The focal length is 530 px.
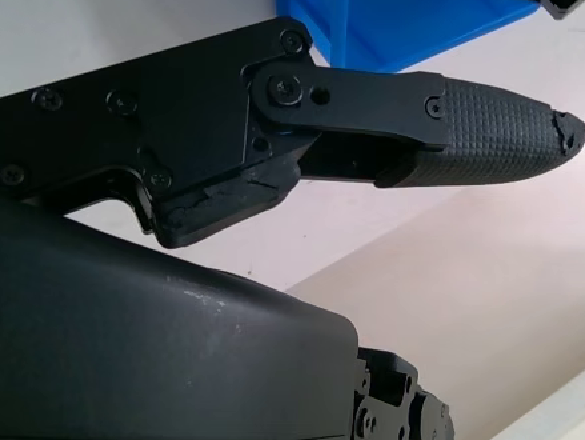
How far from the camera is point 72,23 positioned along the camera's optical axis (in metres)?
0.269

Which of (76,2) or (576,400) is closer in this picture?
(76,2)

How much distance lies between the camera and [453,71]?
46.6 centimetres

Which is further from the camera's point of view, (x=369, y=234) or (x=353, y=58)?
(x=369, y=234)

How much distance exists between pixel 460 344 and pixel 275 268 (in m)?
0.380

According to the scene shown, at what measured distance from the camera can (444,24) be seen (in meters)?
0.304

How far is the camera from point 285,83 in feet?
0.269

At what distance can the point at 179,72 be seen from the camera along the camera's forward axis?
7.9cm

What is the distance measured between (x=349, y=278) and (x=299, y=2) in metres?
0.649

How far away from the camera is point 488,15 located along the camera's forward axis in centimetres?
30.6

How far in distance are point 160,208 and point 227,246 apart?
473 millimetres

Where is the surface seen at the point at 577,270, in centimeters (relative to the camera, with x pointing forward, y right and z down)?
(87.5, 49.0, 8.6)

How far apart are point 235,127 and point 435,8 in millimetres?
276

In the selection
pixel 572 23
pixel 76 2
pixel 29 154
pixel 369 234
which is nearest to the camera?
pixel 29 154

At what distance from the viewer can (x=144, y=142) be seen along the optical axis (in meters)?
0.076

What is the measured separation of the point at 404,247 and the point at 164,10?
0.692 metres

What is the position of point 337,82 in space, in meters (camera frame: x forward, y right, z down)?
(0.085, 0.007, -0.023)

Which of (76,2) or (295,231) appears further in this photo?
(295,231)

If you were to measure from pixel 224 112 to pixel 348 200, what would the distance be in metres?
0.521

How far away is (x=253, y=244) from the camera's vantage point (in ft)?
1.881

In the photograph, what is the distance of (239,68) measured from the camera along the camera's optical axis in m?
0.082

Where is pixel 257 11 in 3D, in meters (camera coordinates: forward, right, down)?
(0.312, -0.021, -0.126)

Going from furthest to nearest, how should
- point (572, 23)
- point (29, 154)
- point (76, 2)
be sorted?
point (572, 23) > point (76, 2) > point (29, 154)
